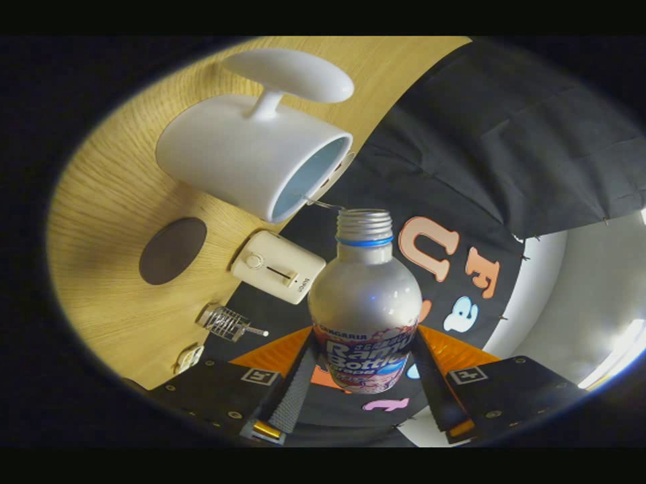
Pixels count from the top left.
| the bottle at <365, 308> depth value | 0.097 meters |
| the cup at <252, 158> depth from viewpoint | 0.088 meters |
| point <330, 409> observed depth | 0.593 meters |
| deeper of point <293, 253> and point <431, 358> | point <293, 253> |
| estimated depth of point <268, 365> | 0.092 meters |
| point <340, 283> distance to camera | 0.105 meters |
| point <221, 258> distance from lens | 0.343 meters |
